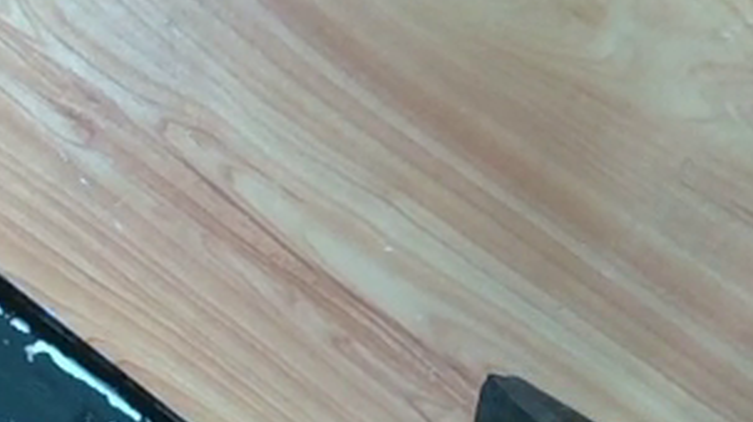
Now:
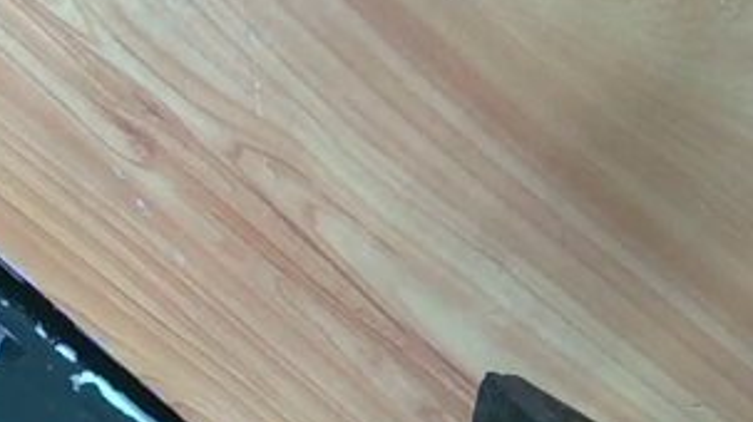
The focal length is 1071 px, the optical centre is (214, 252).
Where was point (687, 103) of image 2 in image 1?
[520, 51]
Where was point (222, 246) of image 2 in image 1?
[155, 211]
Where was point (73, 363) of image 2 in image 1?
[27, 335]
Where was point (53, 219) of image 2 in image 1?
[7, 202]
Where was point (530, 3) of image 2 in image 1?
out of view
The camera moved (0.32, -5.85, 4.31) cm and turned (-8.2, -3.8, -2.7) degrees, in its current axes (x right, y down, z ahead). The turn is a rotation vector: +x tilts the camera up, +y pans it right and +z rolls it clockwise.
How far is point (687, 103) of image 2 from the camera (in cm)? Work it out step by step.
Match in image 1: (520, 51)
Lens distortion: small
Without the rotation = (520, 51) rotated by (8.2, 3.8, 2.7) degrees = (625, -102)
Shift in y = -102 - 103 = -205 px
Pixels from centre = -102 - 252 = -354 px
Depth = (focal length * move down - pixels from centre * move ahead) / shift = (1071 * (-5.85) - (-354) * 4.31) / (-205) = (-6265.35 - (-1525.74)) / (-205) = -4739.61 / (-205) = 23.1 cm
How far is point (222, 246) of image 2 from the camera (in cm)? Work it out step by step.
Match in image 1: (155, 211)
Lens distortion: small
Without the rotation = (155, 211) rotated by (8.2, 3.8, 2.7) degrees = (231, 55)
Shift in y = 55 - 246 = -191 px
Pixels from centre = 55 - 252 = -197 px
Depth = (focal length * move down - pixels from centre * move ahead) / shift = (1071 * (-5.85) - (-197) * 4.31) / (-191) = (-6265.35 - (-849.07)) / (-191) = -5416.28 / (-191) = 28.4 cm
